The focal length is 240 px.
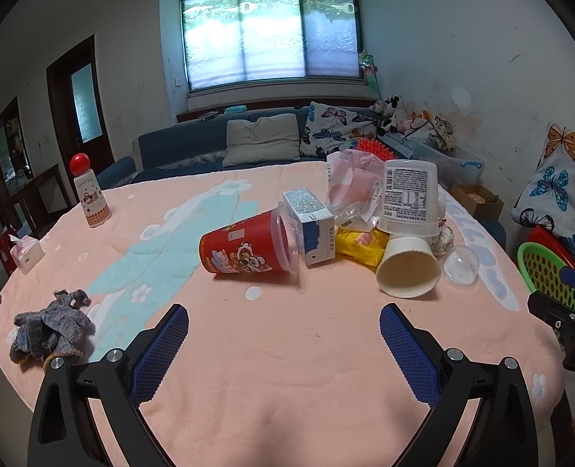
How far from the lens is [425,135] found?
1.30 meters

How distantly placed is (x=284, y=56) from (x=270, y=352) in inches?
112.23

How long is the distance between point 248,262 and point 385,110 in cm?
201.9

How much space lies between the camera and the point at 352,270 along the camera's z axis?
0.30 m

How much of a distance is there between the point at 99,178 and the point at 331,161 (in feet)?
5.98

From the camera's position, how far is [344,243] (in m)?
0.31

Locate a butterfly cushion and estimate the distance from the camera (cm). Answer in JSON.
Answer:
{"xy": [336, 132], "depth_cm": 172.1}

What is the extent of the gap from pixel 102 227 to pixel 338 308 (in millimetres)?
553

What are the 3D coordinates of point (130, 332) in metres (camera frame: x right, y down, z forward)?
(-0.195, 0.123, 0.227)

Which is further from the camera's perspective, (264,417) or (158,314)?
(158,314)

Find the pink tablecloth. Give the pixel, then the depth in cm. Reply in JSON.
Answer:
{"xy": [282, 346], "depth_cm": 21.7}

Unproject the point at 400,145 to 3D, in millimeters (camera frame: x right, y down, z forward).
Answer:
(832, -647, 1508)

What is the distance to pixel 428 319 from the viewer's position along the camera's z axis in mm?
222

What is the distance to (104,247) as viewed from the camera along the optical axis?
380mm

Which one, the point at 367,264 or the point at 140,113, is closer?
the point at 367,264

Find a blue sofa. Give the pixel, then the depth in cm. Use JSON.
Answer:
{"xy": [190, 143], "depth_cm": 182.2}

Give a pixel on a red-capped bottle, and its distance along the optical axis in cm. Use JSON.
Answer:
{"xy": [89, 196], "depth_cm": 41.9}

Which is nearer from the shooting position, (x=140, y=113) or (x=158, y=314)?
(x=158, y=314)

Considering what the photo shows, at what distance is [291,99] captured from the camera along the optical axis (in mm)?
2042

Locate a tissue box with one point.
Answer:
[27,253]

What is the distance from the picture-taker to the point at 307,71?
223.2 centimetres

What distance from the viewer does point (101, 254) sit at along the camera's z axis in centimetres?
36.1
